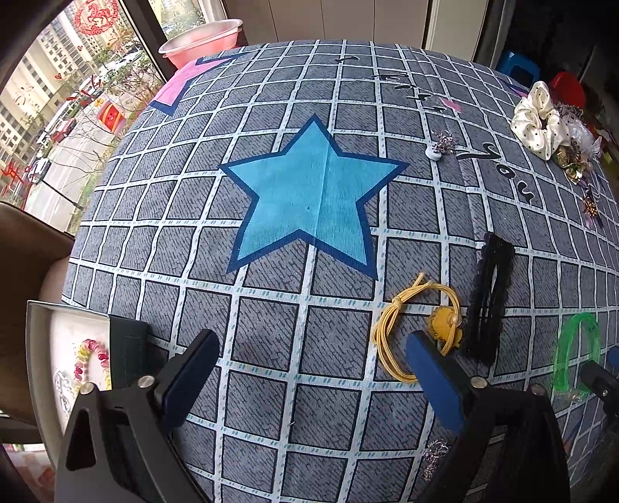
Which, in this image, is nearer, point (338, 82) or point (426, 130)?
point (426, 130)

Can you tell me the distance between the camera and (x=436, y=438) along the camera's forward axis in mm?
96

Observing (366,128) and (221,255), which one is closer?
(221,255)

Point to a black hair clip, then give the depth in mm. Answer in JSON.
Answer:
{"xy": [489, 298], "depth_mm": 113}

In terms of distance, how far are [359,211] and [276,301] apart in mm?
73

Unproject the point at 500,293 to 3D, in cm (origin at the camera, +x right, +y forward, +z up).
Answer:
(11.6, 11.3, -1.7)

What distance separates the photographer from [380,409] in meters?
0.106

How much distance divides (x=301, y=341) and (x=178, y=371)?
0.066m

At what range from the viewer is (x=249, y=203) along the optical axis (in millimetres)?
151

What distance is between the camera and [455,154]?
0.150 m

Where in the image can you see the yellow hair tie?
(391, 332)

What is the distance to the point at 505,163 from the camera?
0.144 m

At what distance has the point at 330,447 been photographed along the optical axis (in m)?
0.102

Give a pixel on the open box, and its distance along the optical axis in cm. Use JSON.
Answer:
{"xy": [128, 332], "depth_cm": 11.1}

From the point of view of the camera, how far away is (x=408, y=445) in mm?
98

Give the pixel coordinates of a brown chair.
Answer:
[23,247]

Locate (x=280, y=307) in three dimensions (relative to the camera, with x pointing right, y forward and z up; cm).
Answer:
(-1.8, 12.8, -2.3)

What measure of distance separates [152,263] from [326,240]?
0.410ft

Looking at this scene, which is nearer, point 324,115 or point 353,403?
point 353,403

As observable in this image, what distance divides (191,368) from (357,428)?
0.293 feet

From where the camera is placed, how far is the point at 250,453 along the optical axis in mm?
104

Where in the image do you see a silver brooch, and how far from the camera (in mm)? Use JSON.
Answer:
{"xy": [441, 145], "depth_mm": 151}

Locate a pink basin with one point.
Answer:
[201,39]
